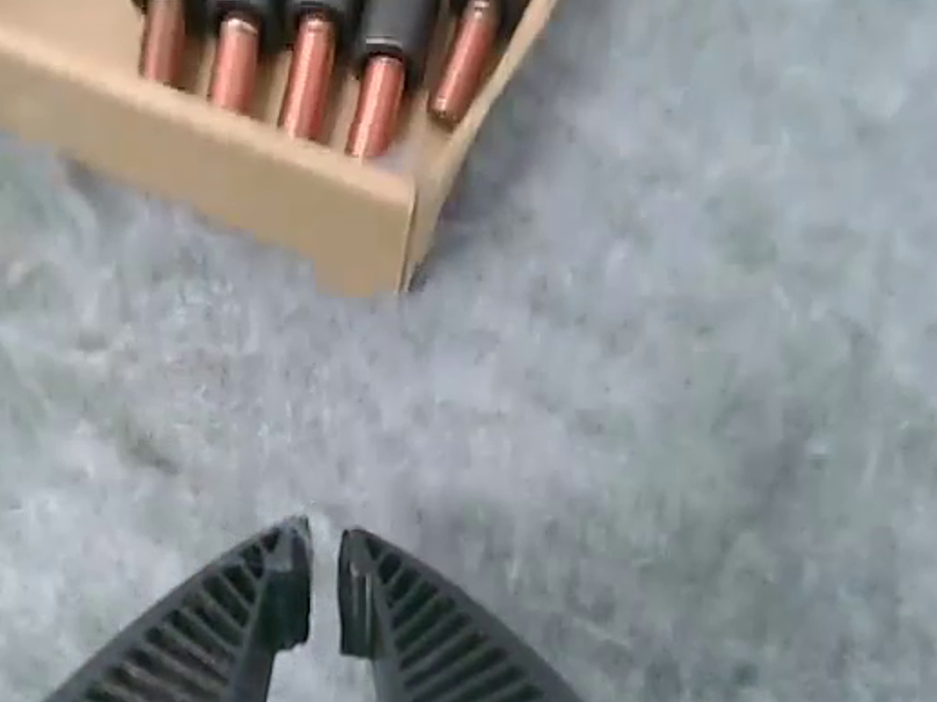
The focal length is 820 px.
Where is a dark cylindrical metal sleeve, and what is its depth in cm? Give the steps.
Location: (399, 15)
Edges: (362, 18), (433, 35)
Apparent size = √((433 - 362)² + (35 - 18)²) = 73 px
True size ≈ 1.9 cm
Distance from the camera = focal length × true size / apparent size = 820 × 1.9 / 73 = 21.3 cm
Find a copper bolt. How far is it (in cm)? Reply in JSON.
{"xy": [475, 37], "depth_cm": 21.1}
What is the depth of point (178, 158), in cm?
19.0
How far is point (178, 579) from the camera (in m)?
0.18
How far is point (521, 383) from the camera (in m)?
0.19
